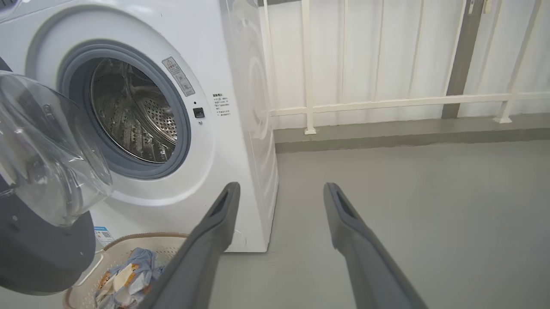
The depth of the spot at (343, 155) exceeds that of the spot at (453, 196) by 0.398 m.
The depth of the white railing near (386, 103) exceeds that of the spot at (148, 50) by 0.718 m.
The depth of the spot at (450, 106) exceeds that of the spot at (375, 185) by 0.296 m.
The depth of the spot at (386, 142) exceeds that of the spot at (116, 163) by 0.596 m.
Going straight from the white railing near (386, 103) to the spot at (375, 185) covers 0.516 m.
